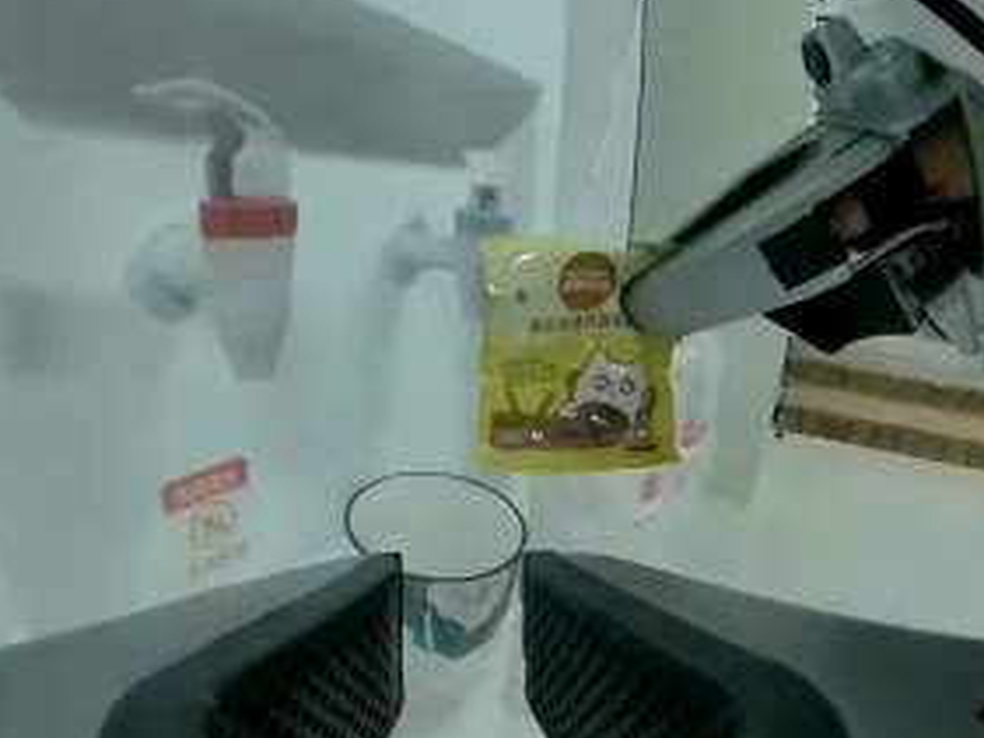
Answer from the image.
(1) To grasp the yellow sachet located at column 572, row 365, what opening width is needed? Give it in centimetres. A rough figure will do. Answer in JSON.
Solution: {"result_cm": 8}
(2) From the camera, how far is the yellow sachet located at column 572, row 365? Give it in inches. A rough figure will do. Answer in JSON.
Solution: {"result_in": 8}
